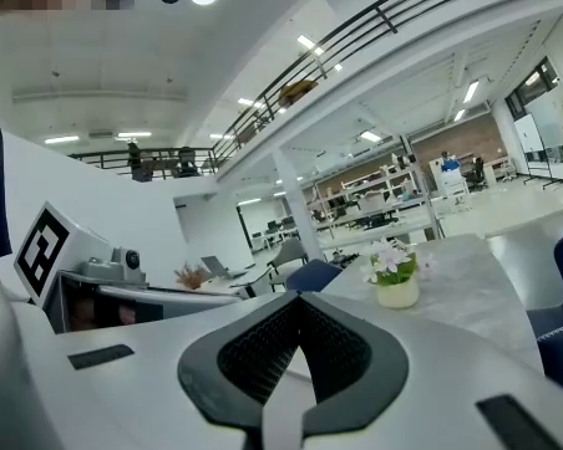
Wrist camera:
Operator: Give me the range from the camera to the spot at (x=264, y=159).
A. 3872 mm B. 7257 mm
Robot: A. 3872 mm
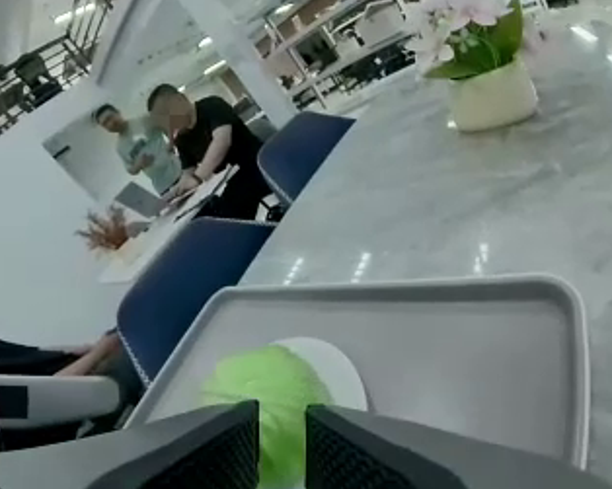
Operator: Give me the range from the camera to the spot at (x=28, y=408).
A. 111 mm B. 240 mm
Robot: A. 111 mm
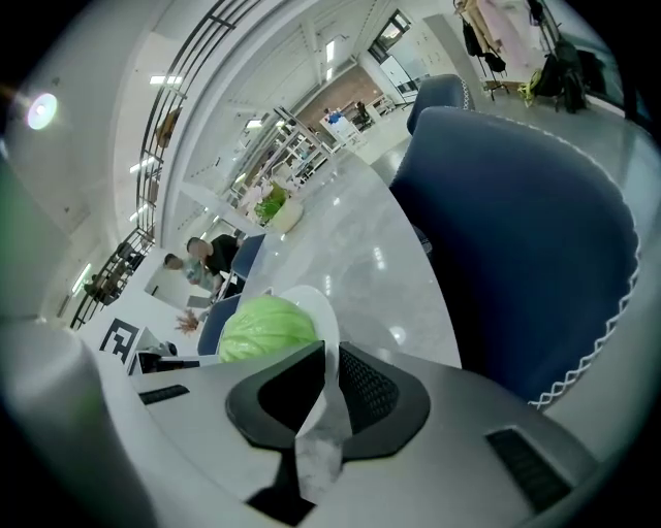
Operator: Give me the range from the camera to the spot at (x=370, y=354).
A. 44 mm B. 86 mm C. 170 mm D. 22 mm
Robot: B. 86 mm
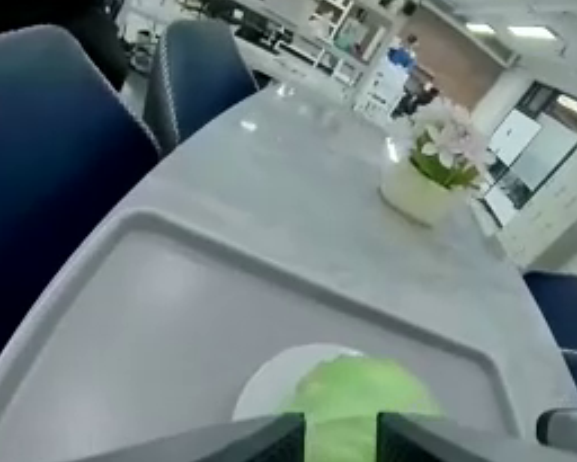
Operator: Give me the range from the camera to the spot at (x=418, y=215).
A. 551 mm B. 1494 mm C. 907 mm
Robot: A. 551 mm
